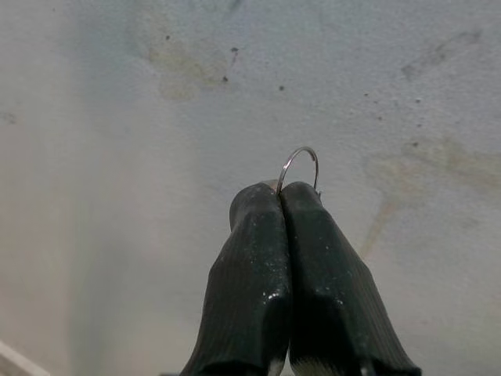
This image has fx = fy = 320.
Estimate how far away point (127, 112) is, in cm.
35.7
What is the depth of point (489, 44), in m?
0.224
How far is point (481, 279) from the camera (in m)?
0.277
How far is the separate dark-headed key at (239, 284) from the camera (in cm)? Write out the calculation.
True size ≈ 1.7 cm
Edge pixels: (209, 275), (291, 299)
Size in pixels = √((291 - 209)² + (299 - 275)²) = 85 px
Depth = focal length × true size / size in pixels = 320 × 1.7 / 85 = 6.4 cm
